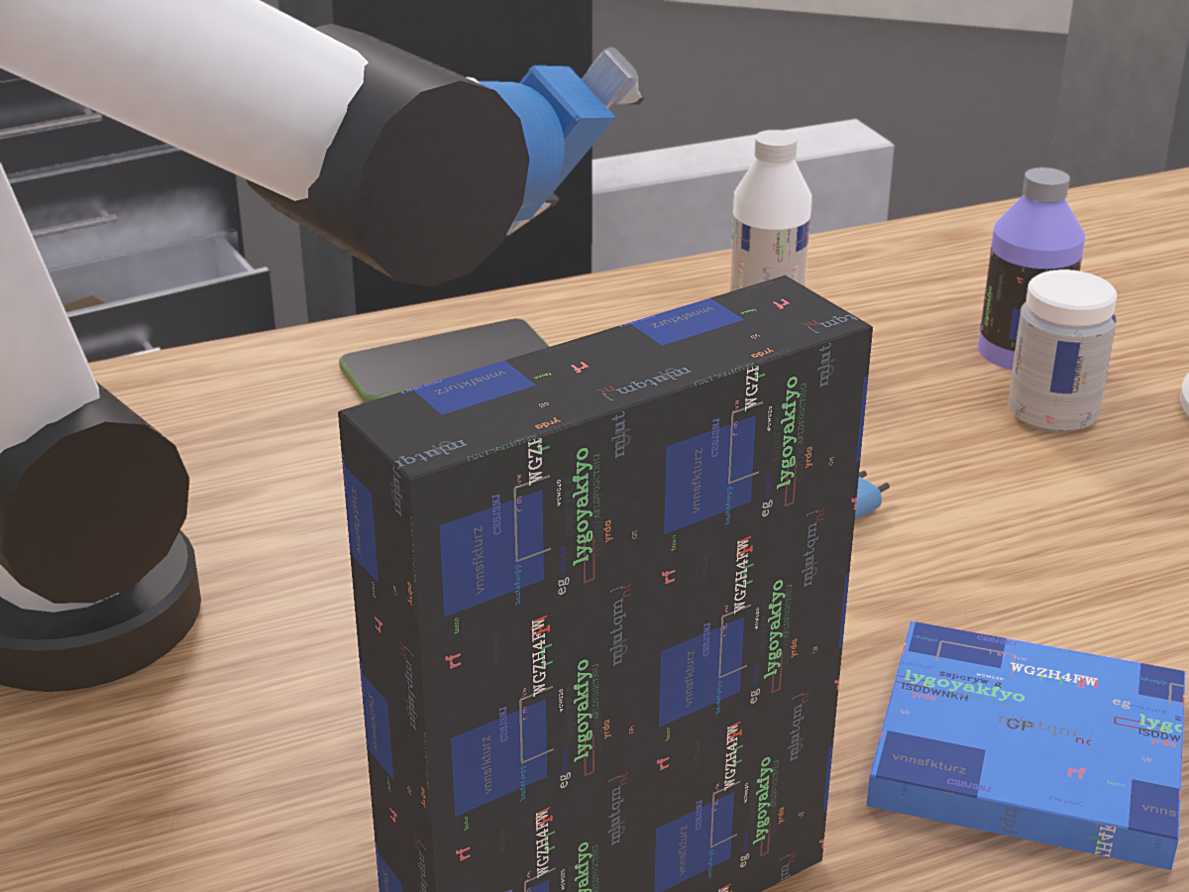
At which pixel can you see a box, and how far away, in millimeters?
(611,602), 673 millimeters

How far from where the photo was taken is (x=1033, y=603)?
1.013 meters

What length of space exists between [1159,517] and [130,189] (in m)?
1.726

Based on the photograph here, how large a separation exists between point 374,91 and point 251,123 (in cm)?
6.2

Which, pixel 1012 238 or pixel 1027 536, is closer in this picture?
pixel 1027 536

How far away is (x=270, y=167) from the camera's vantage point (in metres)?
0.851

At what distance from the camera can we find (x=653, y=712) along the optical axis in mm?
716

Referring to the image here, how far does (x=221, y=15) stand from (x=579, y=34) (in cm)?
146.9

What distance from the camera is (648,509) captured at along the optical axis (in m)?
0.661

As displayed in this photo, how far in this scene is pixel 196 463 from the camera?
1141 millimetres

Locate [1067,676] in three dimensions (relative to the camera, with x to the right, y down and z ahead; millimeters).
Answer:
(249, 121, 922)

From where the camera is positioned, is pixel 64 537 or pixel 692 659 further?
pixel 64 537

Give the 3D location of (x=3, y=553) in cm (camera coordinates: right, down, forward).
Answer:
(-29.7, 5.4, 88.1)

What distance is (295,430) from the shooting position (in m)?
1.177

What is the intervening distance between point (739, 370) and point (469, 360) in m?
0.606

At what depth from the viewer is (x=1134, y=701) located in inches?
35.64

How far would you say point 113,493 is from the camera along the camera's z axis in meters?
0.910

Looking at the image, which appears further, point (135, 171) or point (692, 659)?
point (135, 171)
